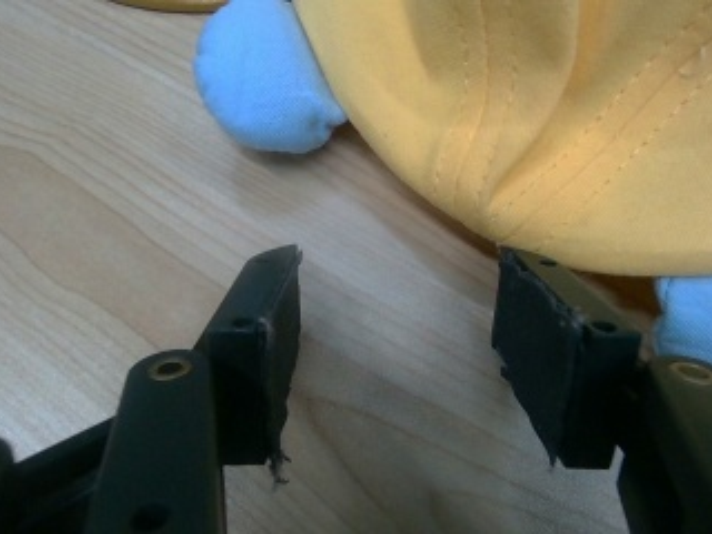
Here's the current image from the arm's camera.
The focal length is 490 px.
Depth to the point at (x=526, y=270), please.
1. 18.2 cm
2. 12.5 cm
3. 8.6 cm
3
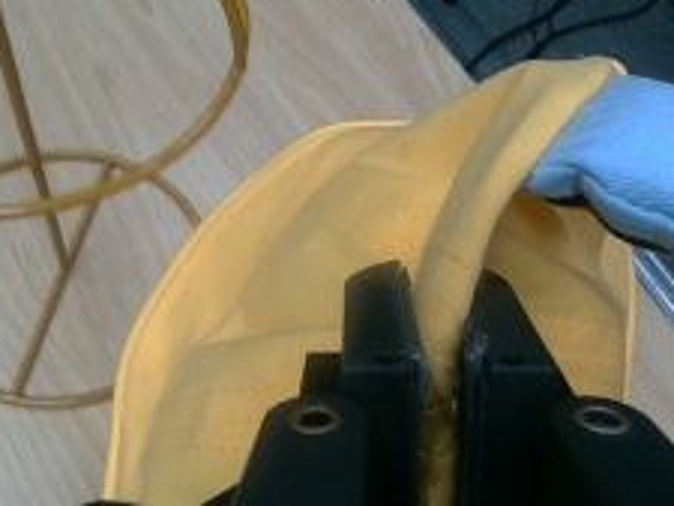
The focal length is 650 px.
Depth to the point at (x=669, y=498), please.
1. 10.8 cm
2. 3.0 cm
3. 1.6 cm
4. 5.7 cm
4
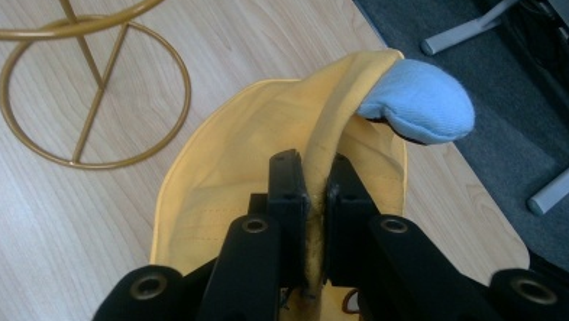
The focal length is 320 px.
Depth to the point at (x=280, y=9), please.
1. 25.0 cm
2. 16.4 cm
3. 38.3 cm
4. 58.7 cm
3
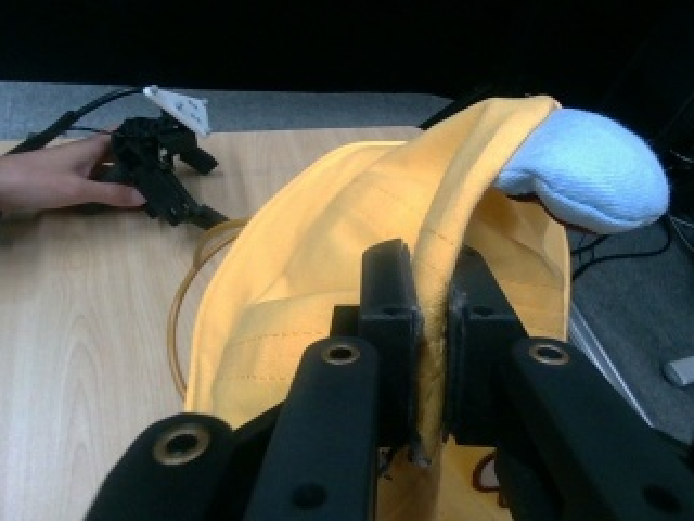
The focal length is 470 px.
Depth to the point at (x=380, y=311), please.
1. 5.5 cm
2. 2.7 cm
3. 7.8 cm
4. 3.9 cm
3
